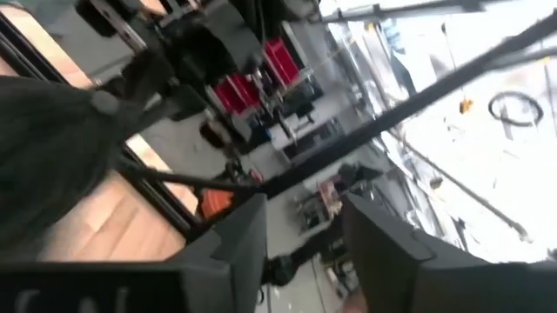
Operator: Tell me which of the spot at pixel column 137, row 190 and the spot at pixel column 364, row 263 sits nearer to the lens.
Robot: the spot at pixel column 364, row 263
Operator: Which one is deeper in the image, the spot at pixel column 386, row 13 or the spot at pixel column 340, row 269?
Robot: the spot at pixel column 340, row 269
Operator: So how far away from us is the spot at pixel column 172, row 239 in this picture? [feet]
Robot: 2.3 feet
Operator: Straight-line distance, the spot at pixel column 326, row 56 to the spot at pixel column 340, row 269? [feet]
Robot: 12.5 feet
Operator: In this picture, how far from the camera is the spot at pixel column 326, row 56? [feet]
Robot: 16.1 feet
Operator: Please tell me the depth of the spot at pixel column 289, row 106 as seen from the camera. [feet]
Robot: 15.8 feet
Operator: What's the spatial distance between the spot at pixel column 172, row 239 and the spot at pixel column 289, row 106? [feet]
Robot: 14.1 feet
